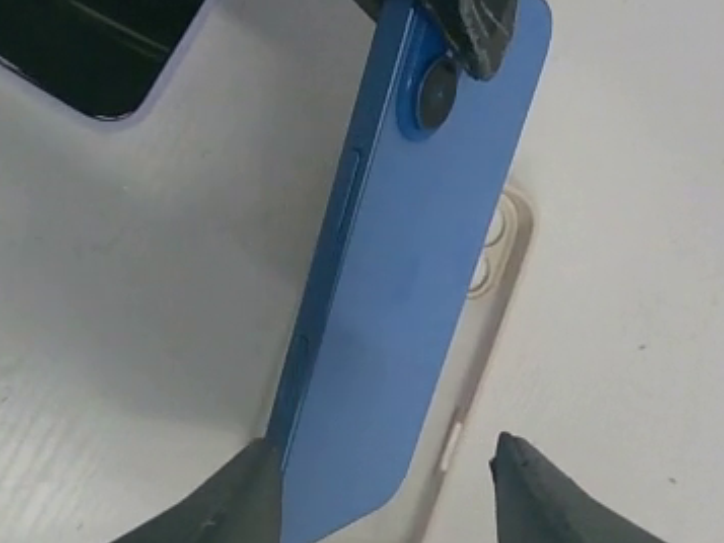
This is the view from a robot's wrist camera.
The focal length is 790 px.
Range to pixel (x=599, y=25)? 298 millimeters
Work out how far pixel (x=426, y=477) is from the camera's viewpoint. 294 millimeters
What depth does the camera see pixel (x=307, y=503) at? 177 millimeters
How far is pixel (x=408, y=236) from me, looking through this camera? 178 millimeters
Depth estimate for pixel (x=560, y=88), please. 295 millimeters
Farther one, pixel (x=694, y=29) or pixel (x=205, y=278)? Pixel (x=694, y=29)
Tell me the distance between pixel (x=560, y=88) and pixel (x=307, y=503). 189 millimeters
